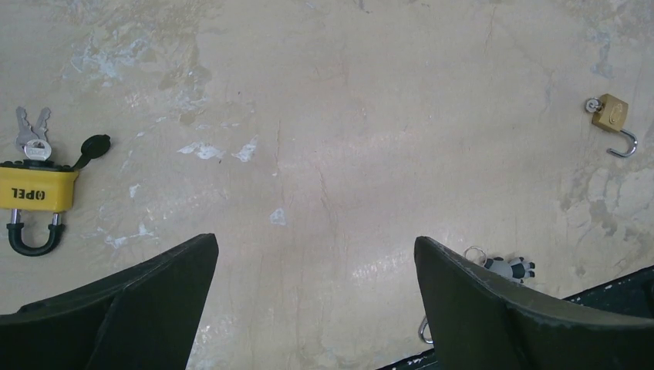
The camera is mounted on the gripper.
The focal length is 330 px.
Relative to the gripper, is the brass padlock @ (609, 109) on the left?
no
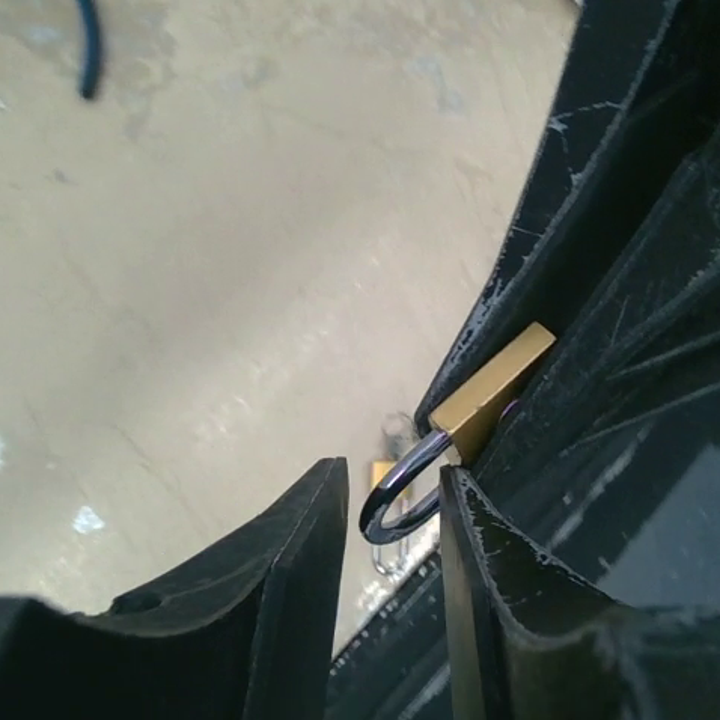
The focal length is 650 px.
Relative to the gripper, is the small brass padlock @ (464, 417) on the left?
no
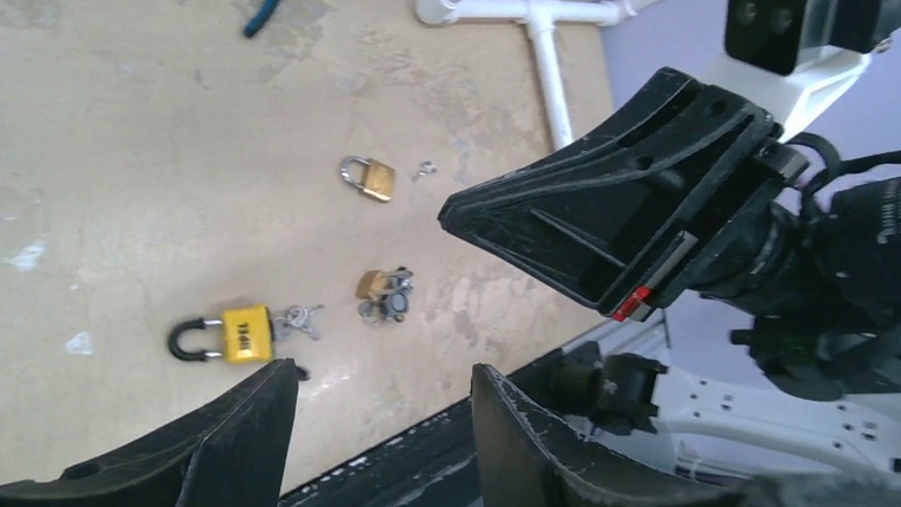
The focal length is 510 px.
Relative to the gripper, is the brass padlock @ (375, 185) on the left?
yes
